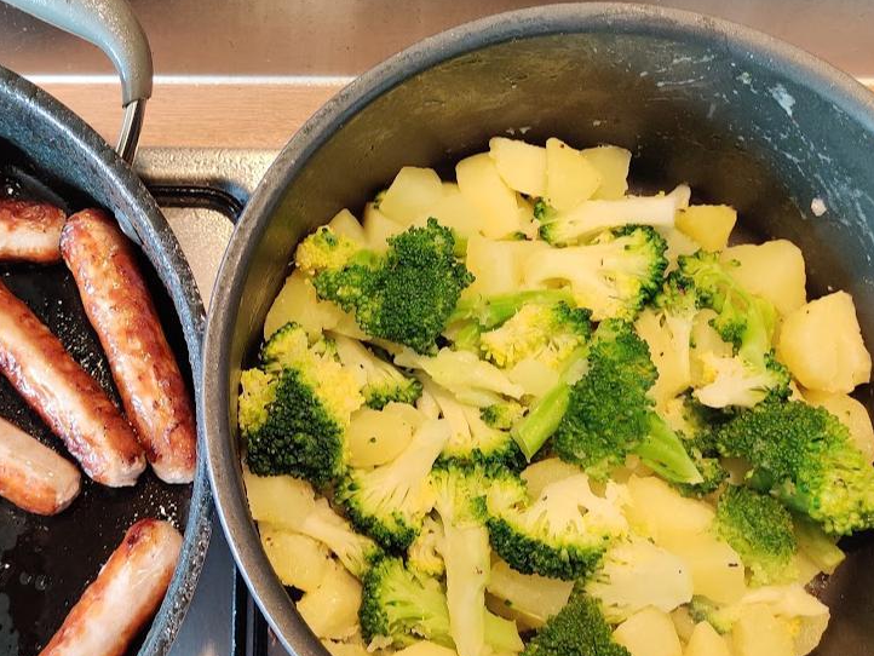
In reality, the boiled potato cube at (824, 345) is 27 mm wide.
